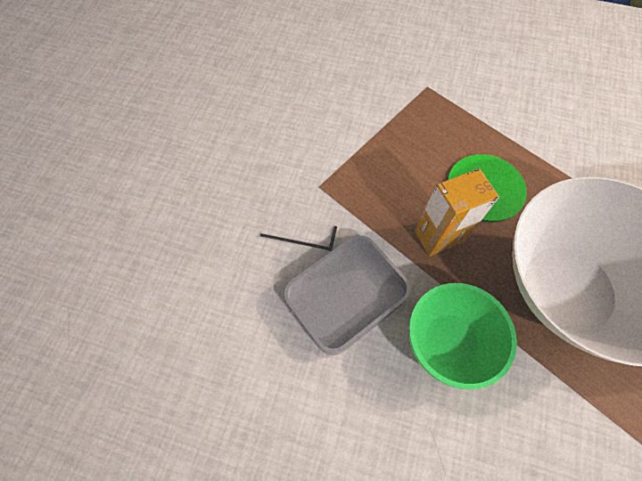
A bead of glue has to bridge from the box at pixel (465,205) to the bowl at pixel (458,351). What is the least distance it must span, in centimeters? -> 4 centimeters
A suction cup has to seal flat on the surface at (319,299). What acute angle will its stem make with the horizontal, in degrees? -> 90°
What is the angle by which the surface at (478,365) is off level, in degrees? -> 48°
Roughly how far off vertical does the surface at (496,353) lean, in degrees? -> 29°
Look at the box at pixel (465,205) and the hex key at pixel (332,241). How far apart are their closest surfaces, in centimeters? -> 9 centimeters
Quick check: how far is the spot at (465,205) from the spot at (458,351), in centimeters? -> 14 centimeters
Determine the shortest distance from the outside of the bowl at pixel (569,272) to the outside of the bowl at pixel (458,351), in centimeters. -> 2 centimeters
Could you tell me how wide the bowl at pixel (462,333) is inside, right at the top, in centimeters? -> 9 centimeters
